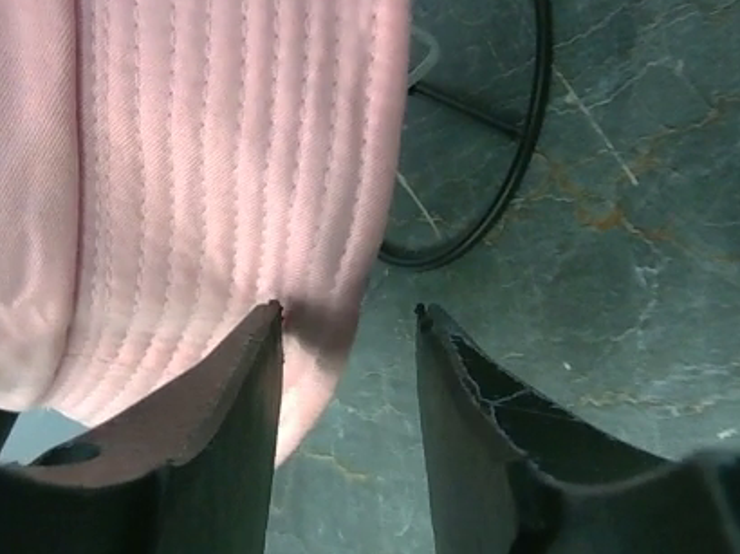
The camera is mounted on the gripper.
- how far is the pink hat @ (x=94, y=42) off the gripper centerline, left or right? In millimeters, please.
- Left: 44 mm
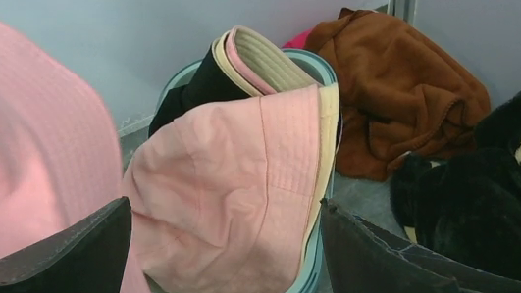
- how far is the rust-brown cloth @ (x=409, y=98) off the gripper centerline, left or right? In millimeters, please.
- Right: 228 mm
